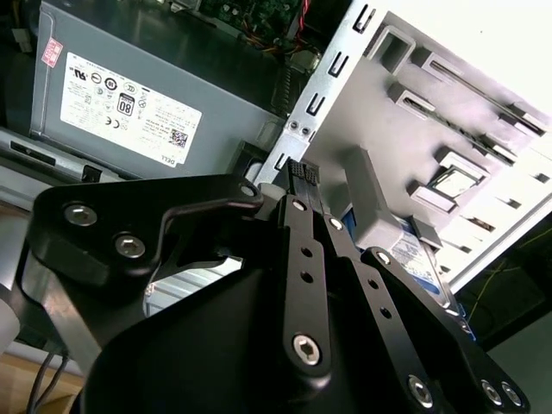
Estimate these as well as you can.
camera distance the point at [504, 153] minus the point at [373, 228] ... 0.086 m
measured depth of the point at [340, 58] ... 0.163 m
depth of the point at [327, 371] ... 0.062 m
the point at [144, 171] depth from viewpoint ... 0.220 m
real distance the point at [327, 371] to the point at [373, 228] ... 0.200 m
